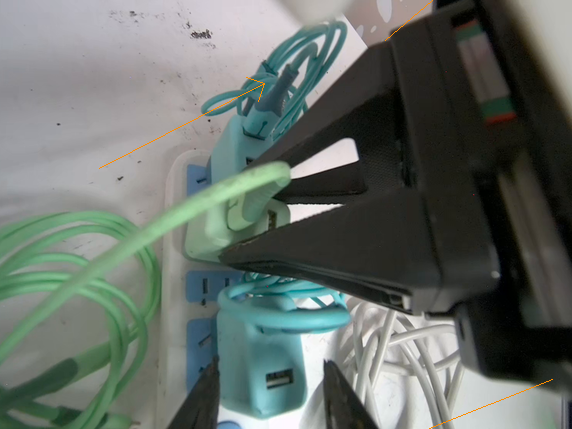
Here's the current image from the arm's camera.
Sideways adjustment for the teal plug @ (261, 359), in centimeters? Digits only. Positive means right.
-0.3
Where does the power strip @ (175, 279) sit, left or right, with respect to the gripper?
left
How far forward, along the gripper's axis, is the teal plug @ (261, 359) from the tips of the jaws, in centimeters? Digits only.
0.9
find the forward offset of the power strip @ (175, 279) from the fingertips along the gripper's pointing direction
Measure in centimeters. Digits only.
5.6
